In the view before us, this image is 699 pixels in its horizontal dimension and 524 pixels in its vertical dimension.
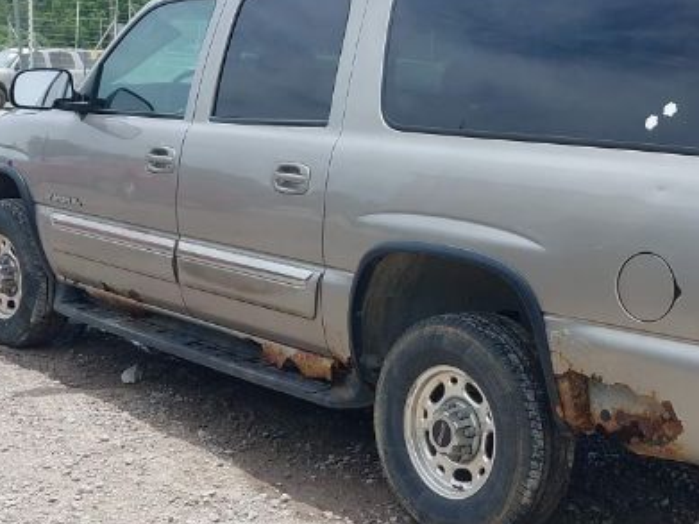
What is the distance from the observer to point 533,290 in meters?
3.41

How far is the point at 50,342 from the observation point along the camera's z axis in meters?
6.36

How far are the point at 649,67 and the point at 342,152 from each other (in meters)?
1.29

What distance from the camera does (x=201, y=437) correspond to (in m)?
4.97

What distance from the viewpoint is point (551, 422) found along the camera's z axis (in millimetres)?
3499

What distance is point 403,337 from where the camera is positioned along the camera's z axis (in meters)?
3.94

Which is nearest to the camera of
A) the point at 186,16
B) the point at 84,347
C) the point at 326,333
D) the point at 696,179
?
the point at 696,179

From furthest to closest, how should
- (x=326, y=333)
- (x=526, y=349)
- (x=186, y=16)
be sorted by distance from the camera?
1. (x=186, y=16)
2. (x=326, y=333)
3. (x=526, y=349)

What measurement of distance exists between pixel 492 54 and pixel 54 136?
110 inches

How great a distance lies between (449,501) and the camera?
12.4 feet

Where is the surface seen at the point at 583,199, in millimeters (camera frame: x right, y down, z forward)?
(703, -189, 3275)

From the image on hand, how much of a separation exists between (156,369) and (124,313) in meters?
0.45

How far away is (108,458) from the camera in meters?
4.69

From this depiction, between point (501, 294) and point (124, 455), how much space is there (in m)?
1.87

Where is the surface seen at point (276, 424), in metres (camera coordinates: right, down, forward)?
(-0.33, 0.75, 5.13)

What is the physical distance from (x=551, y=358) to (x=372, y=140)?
1.14m

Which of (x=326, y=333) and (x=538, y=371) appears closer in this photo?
(x=538, y=371)

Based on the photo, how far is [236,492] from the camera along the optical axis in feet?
14.2

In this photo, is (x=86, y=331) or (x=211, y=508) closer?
(x=211, y=508)

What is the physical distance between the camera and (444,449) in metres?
3.82

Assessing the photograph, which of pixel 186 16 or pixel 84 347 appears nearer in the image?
pixel 186 16

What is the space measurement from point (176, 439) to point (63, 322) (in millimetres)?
1636

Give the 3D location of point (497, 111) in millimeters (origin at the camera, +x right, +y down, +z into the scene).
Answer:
(497, -501, 3681)
